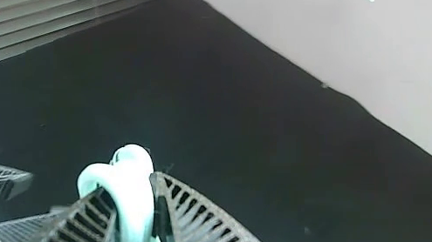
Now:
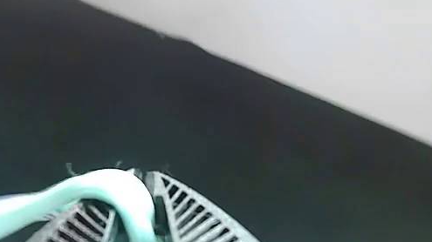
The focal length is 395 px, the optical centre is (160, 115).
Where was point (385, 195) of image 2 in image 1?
out of view
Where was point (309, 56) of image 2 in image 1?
out of view
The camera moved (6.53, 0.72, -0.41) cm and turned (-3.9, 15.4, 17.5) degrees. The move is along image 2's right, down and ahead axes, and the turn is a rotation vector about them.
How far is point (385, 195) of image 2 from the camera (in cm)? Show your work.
Same point in image 1: out of view, so can't triangulate
Depth by eye ≈ 46.6 cm
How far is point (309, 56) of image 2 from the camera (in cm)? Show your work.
Same point in image 1: out of view, so can't triangulate
Depth by eye ≈ 54.5 cm
